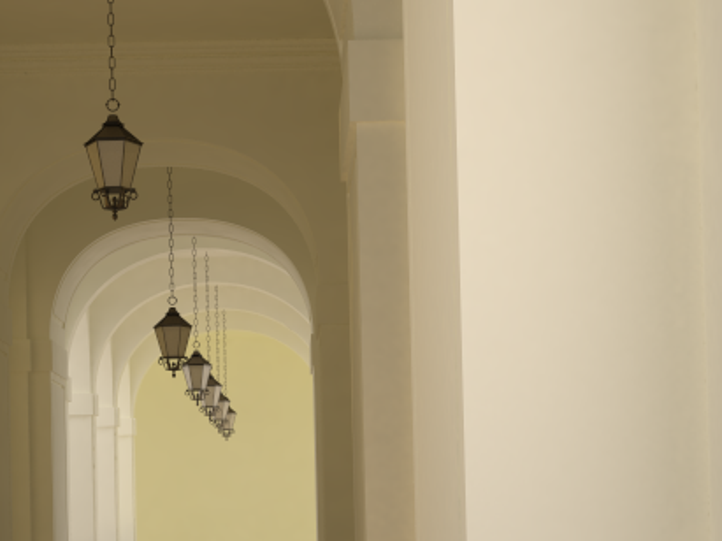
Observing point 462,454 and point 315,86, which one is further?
point 315,86

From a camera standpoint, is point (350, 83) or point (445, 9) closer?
point (445, 9)

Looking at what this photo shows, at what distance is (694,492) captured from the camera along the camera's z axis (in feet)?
11.4

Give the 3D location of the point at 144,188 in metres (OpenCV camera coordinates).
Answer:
(-2.96, -1.10, 21.28)

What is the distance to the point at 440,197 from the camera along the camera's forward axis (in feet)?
13.0

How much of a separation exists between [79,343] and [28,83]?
13.5 meters

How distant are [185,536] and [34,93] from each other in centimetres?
2714

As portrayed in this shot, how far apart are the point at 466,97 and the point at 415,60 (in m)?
1.06

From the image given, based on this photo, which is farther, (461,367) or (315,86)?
(315,86)

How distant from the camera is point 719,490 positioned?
3.39 meters

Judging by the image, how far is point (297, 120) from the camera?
16.9 metres

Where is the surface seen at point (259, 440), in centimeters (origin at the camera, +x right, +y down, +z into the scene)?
(-285, 474, 4283)

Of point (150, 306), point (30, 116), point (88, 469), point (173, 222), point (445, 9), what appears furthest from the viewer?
point (150, 306)

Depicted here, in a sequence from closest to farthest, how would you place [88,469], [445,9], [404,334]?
[445,9] → [404,334] → [88,469]

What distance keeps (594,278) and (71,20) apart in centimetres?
1316

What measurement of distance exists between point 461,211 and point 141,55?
1368cm

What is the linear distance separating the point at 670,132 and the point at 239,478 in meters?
39.7

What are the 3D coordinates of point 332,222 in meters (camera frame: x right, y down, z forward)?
(-0.31, -0.50, 16.76)

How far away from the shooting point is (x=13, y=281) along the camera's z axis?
2091 centimetres

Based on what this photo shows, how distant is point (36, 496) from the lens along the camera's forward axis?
20561mm

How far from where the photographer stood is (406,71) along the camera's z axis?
4.94 meters

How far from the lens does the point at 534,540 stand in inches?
135

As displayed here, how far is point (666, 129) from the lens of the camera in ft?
11.8
